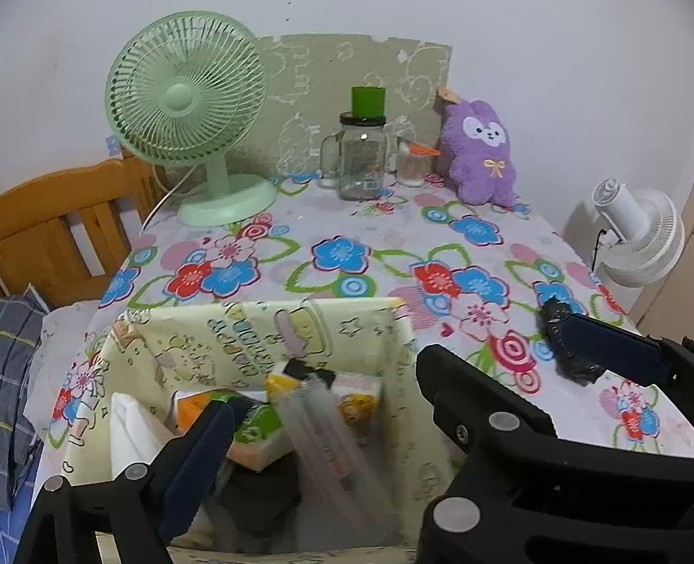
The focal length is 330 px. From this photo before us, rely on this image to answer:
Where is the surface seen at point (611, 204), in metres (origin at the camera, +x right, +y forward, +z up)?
(0.593, 0.551, 0.193)

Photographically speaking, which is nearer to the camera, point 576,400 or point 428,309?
point 576,400

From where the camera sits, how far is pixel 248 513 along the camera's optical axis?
0.146 meters

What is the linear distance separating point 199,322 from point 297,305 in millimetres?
64

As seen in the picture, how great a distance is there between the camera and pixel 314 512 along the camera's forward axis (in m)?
0.171

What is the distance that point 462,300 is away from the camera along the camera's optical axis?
0.343 m

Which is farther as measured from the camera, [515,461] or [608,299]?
[608,299]

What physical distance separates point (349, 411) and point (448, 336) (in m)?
0.152

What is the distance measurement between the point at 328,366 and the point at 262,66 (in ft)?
1.152

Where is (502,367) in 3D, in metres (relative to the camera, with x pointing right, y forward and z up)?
(0.144, 0.272, -0.077)

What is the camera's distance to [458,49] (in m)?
0.484

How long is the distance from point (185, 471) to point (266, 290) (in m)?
0.287

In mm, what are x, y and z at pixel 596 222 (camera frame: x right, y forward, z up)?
(738, 761, 200)

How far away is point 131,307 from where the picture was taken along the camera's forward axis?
32.6cm

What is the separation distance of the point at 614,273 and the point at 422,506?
0.815 meters

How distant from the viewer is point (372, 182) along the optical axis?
19.67 inches

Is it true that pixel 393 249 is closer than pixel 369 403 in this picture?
No

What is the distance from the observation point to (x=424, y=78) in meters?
0.522

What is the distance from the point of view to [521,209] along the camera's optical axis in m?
0.545

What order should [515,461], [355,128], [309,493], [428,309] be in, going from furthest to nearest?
[355,128]
[428,309]
[309,493]
[515,461]

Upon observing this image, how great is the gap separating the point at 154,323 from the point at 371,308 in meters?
0.142

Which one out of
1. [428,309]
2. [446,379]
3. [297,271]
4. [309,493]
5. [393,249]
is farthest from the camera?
[393,249]

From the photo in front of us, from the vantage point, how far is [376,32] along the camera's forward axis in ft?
1.503
